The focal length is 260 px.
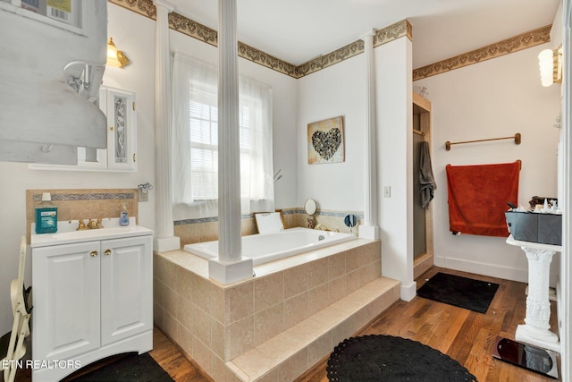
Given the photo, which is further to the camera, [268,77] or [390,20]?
[268,77]

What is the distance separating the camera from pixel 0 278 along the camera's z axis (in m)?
1.67

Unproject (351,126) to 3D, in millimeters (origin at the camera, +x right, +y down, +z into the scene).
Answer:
(787, -771, 3121)

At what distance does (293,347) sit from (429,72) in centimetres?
377

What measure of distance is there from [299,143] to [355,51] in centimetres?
130

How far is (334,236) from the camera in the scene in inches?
110

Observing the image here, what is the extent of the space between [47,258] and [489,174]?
414 cm

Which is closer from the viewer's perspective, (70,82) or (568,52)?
(70,82)

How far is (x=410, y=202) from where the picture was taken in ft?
8.85

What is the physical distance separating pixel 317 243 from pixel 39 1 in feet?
7.59

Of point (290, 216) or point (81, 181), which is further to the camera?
point (290, 216)

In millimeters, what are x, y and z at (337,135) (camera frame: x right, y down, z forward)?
(639, -689, 3238)

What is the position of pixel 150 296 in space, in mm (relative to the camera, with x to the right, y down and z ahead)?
(-963, 750, 1853)

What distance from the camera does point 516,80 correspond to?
2.93 meters

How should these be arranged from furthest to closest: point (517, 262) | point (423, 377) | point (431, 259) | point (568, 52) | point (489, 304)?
point (431, 259)
point (517, 262)
point (489, 304)
point (423, 377)
point (568, 52)

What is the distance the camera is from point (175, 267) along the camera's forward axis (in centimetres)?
192

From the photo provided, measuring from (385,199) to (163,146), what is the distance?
7.37 feet

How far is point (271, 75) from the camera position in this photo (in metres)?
3.34

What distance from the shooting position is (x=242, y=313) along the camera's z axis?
1.55 m

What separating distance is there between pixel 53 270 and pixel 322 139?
113 inches

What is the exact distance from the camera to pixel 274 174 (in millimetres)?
3396

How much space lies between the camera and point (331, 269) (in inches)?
86.0

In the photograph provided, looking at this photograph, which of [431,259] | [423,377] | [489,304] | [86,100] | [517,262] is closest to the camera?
[86,100]
